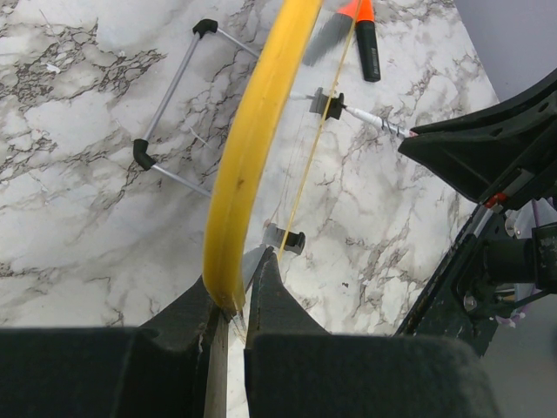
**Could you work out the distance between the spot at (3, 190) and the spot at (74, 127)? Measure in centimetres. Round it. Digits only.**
7

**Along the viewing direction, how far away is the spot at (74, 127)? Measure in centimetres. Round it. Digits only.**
27

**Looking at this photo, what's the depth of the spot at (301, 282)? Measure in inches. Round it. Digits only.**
15

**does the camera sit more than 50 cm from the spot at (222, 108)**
no

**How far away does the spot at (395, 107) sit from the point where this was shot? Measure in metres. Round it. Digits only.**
0.51

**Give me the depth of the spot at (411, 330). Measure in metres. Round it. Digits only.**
0.45

